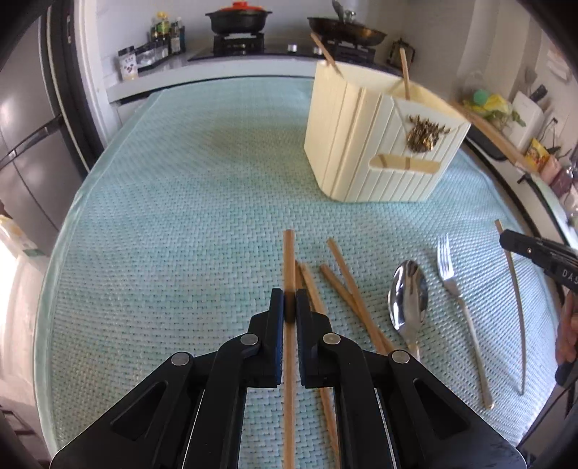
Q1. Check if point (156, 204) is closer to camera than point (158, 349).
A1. No

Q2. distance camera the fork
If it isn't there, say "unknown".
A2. About 18.3 cm

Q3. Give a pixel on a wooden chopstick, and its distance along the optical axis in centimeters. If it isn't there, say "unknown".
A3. (289, 252), 14.5 cm

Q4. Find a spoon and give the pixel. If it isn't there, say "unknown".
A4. (408, 292)

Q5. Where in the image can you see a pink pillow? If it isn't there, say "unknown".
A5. unknown

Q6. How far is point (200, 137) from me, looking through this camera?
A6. About 29.0 cm

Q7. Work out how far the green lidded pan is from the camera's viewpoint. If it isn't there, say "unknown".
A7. unknown

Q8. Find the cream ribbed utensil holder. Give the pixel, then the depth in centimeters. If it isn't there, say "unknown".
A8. (368, 144), 17.1 cm

